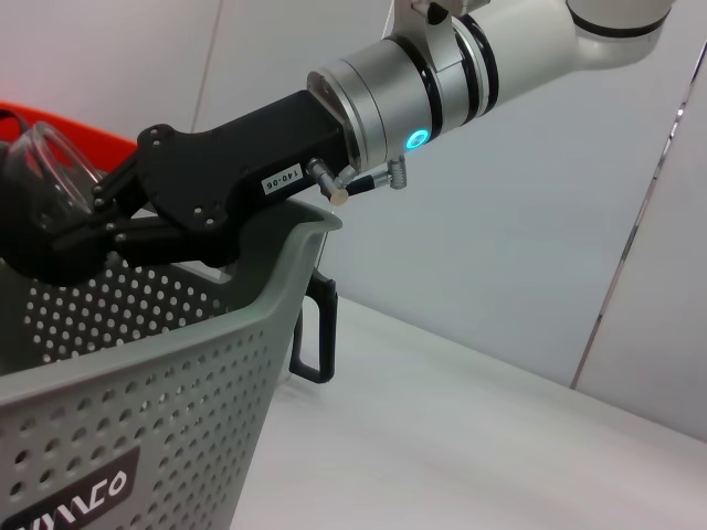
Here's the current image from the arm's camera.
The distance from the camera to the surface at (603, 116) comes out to 823 mm.
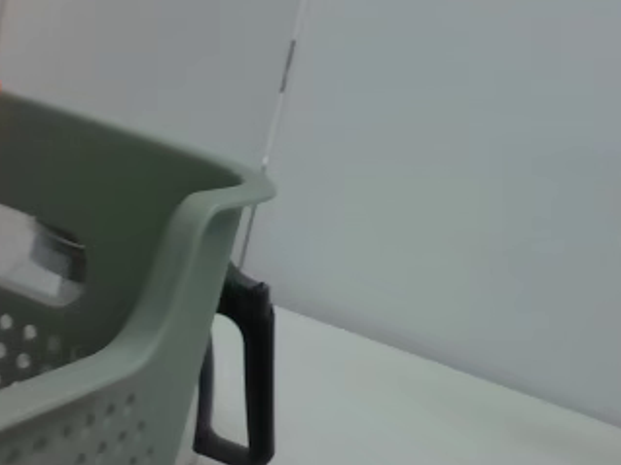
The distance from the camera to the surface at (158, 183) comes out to 370 mm.
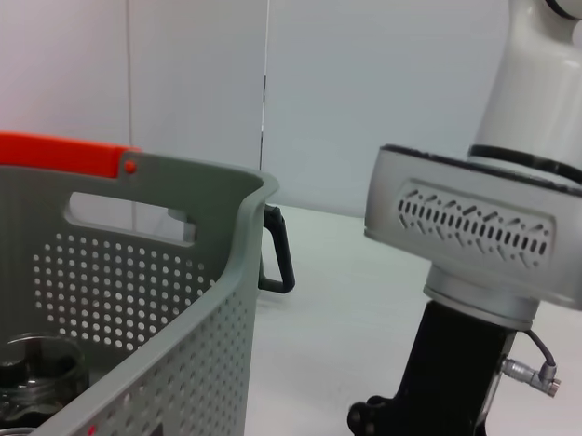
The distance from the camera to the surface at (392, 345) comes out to 549 mm.
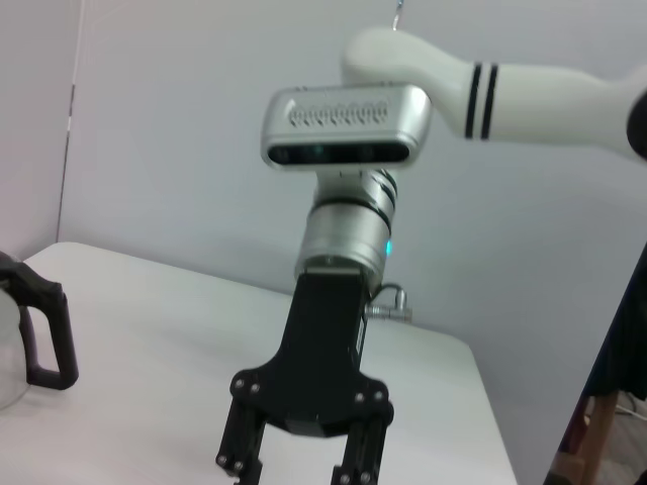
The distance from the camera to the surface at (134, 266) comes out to 826 mm.
